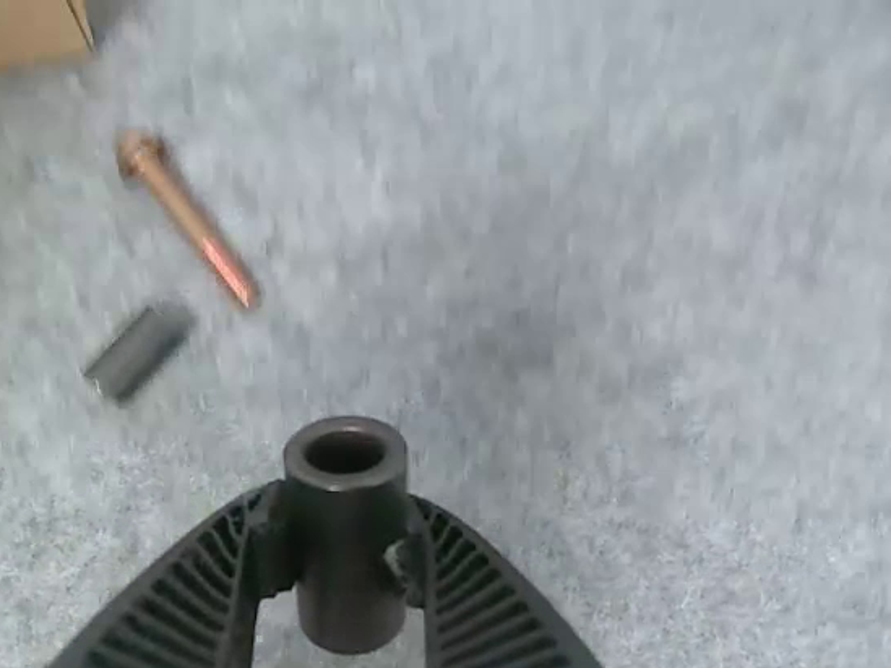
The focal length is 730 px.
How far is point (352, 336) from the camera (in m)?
0.277
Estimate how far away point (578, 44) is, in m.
0.312
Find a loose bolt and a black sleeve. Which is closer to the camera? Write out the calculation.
Loose bolt: at (185, 219), depth ≈ 27.0 cm
Black sleeve: at (343, 543), depth ≈ 11.9 cm
Depths: 11.9 < 27.0
Closer to the camera: black sleeve
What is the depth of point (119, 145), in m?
0.267
